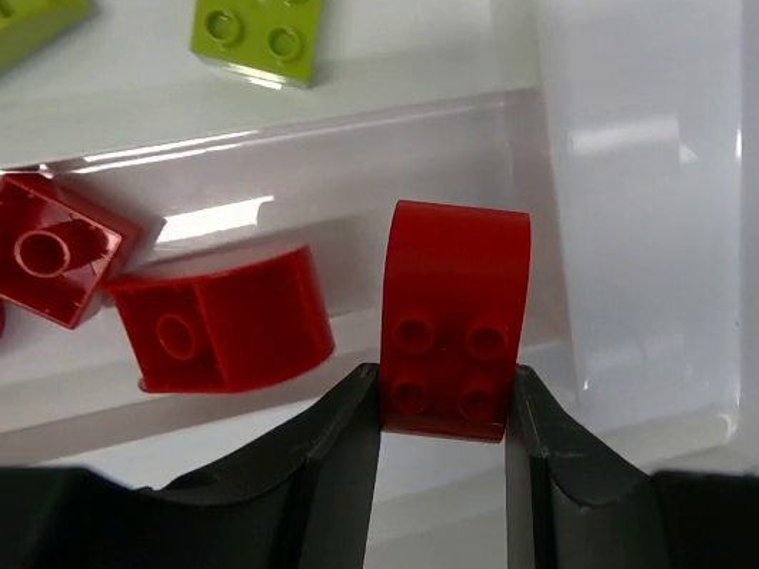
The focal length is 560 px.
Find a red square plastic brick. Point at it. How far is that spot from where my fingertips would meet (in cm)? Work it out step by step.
Where the fingertips would meet: pixel (434, 378), depth ≈ 14.9 cm
Red square plastic brick: pixel (65, 242), depth ≈ 15.3 cm
Forward = object depth - fingertip depth = 15.3 - 14.9 = 0.4 cm
Right of the fingertips ≈ -10.2 cm
Down from the fingertips ≈ -3.7 cm
Total distance = √(forward² + right² + down²) = √(0.4² + (-10.2)² + (-3.7)²) = 10.9 cm
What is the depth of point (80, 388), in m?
0.184
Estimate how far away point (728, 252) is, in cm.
22.8
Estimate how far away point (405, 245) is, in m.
0.126
